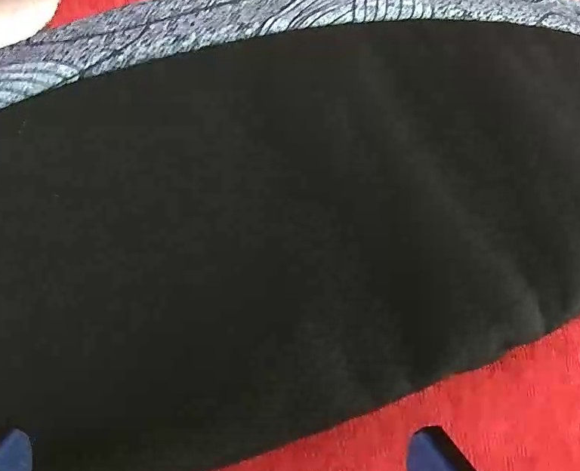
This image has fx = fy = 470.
> So which is further, pixel x=125, y=288 or pixel x=564, y=176?
Pixel x=564, y=176
> Is pixel x=169, y=217 out past 12 cm from the camera?
Yes
> Let me know the depth of pixel x=324, y=255.
15.7 cm
